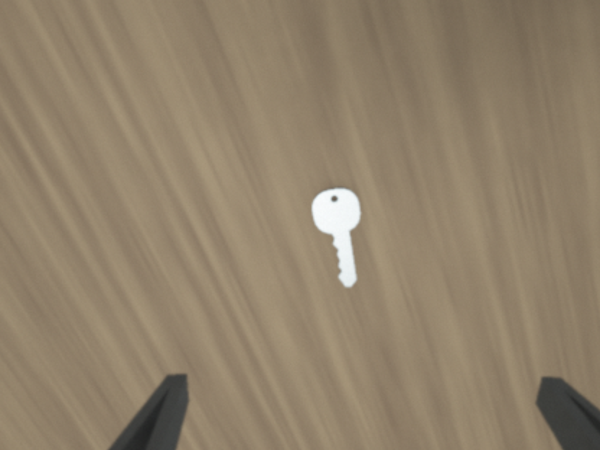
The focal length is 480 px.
Quick check: how far is point <482, 362> from the key at <339, 225>? Answer: 4.5 inches
How far apart are point <134, 238> and point <54, 5> in real space, point to point? Answer: 4.1 inches
Which one's nearer, point <456, 147> or point <482, 362>? Answer: point <456, 147>
How far away does the key at <339, 225> sit from the point where this was shot? Answer: 8.8 inches
Is point <134, 238> or is point <54, 5> the farther one from the camera? Answer: point <134, 238>
What's the z-distance of point <140, 166> from the camera? Answer: 8.5 inches
